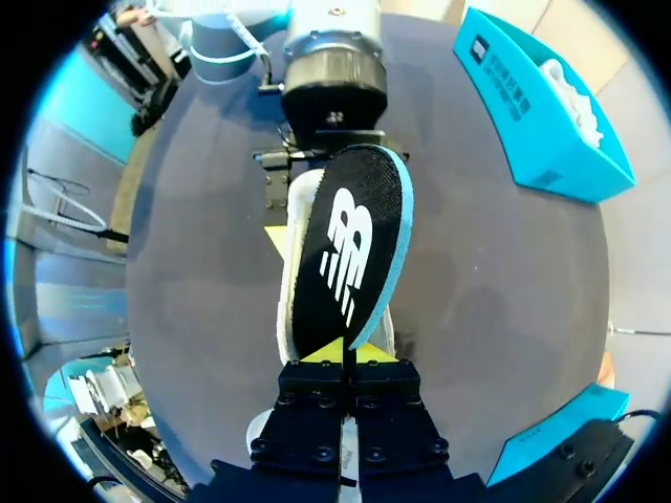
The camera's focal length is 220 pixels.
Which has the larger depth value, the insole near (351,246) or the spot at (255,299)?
spot at (255,299)
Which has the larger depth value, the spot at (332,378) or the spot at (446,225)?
spot at (446,225)
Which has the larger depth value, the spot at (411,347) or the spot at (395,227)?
spot at (411,347)
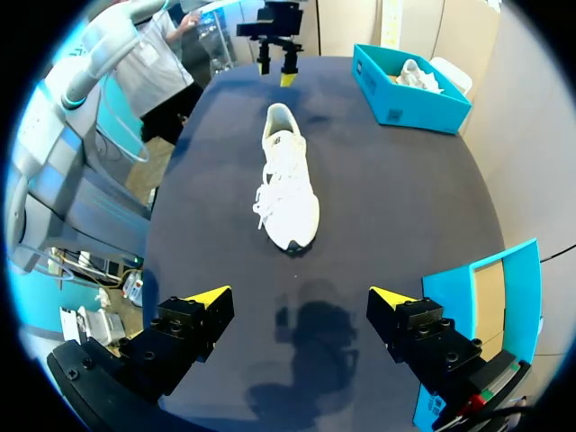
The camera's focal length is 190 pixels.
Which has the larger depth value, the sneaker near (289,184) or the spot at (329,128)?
spot at (329,128)
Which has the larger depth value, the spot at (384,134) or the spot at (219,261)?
spot at (384,134)
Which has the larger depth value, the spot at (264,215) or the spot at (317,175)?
spot at (317,175)
